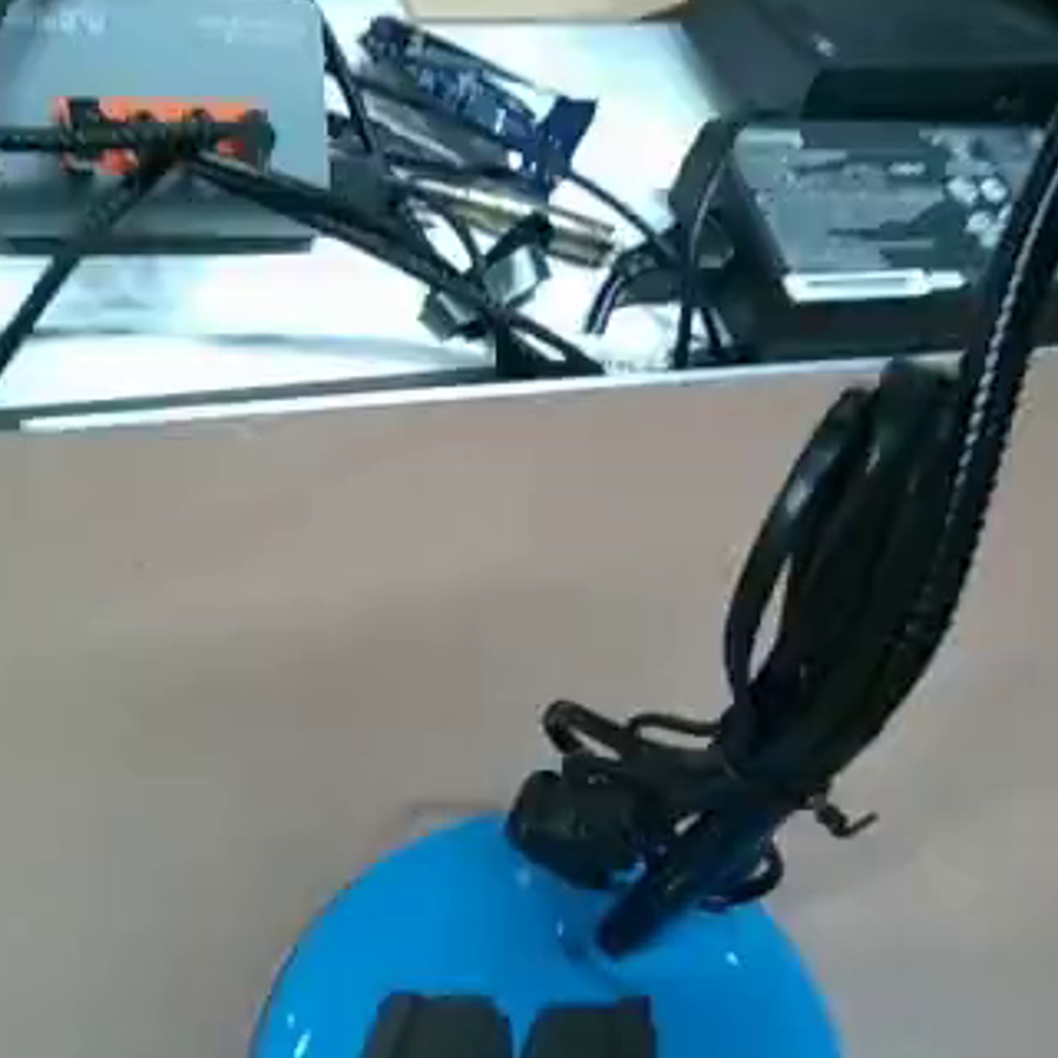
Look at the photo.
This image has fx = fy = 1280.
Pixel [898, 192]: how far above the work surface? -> ~27 mm
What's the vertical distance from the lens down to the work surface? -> ~294 mm
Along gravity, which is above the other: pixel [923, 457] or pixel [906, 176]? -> Pixel [923, 457]
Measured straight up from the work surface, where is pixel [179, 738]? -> ~0 mm
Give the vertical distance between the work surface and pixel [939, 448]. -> ~175 mm
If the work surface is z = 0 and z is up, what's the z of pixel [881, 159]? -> ~27 mm
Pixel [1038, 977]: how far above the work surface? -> ~0 mm
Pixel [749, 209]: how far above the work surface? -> ~25 mm
